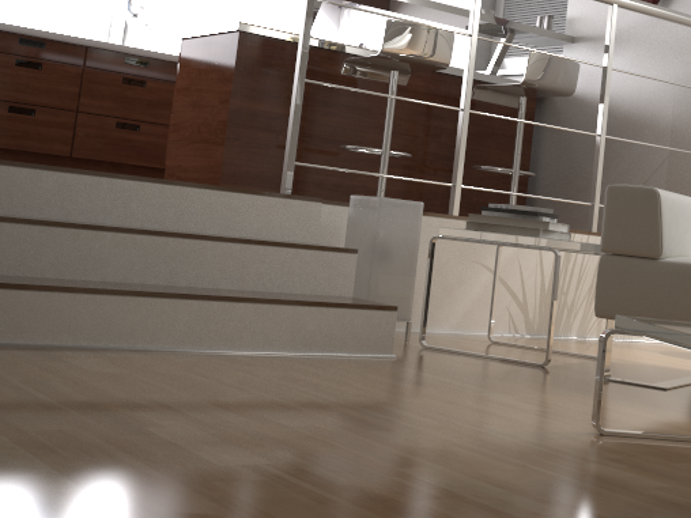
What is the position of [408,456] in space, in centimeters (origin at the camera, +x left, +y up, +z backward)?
(-11, -33, -210)

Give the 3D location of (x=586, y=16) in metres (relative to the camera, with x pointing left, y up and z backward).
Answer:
(-1.31, 1.31, -6.29)

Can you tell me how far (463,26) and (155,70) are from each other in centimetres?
194

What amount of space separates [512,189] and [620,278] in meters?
2.52

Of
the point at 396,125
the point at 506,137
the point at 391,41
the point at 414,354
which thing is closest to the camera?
the point at 414,354

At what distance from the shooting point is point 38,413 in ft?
7.11

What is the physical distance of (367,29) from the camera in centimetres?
813

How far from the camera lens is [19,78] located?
6.67m

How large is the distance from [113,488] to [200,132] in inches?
164

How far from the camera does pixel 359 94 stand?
5862 mm

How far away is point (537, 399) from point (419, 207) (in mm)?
1276

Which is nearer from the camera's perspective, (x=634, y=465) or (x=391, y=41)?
(x=634, y=465)

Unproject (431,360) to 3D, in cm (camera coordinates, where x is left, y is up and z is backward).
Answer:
(-26, -30, -362)

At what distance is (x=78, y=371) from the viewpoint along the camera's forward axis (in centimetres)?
270

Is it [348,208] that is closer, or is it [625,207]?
[625,207]

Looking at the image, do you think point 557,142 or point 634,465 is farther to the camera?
point 557,142

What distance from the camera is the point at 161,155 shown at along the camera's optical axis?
7153 millimetres

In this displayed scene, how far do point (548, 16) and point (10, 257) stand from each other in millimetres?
3962

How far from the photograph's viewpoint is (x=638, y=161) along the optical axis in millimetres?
5904

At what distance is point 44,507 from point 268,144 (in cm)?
415

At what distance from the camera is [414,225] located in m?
4.14

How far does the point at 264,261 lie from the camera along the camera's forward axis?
3.64 metres

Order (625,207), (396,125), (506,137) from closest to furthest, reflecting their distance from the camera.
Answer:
1. (625,207)
2. (396,125)
3. (506,137)
